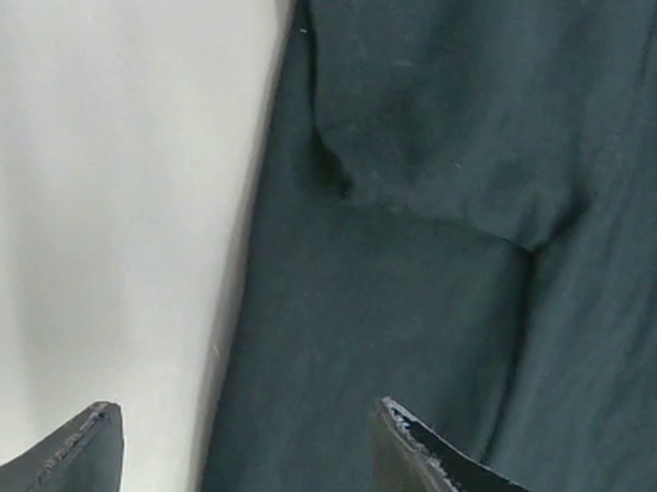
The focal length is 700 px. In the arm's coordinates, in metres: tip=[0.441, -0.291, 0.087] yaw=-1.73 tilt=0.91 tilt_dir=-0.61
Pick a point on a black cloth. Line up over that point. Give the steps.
Black cloth: at (526, 96)
Going straight down, the gripper lands at: (140, 380)
Offset right in the image ≈ 0.142 m
Offset up in the image ≈ 0.095 m
Image right, in the arm's axes = (cos(yaw), sin(yaw)) = (cos(-1.73), sin(-1.73)) = (-0.159, -0.987)
Image up, in the arm's axes = (-sin(yaw), cos(yaw)) = (0.987, -0.159)
Move = offset right × image right + offset up × image up = 0.142 × (-0.159, -0.987) + 0.095 × (0.987, -0.159) = (0.071, -0.155) m
Goal = tip + move = (0.441, -0.291) + (0.071, -0.155) = (0.512, -0.446) m
Distance to move = √(0.071² + (-0.155)²) = 0.170 m
Lined up to begin with (within 0.02 m)? 0.170 ≥ 0.02, so no
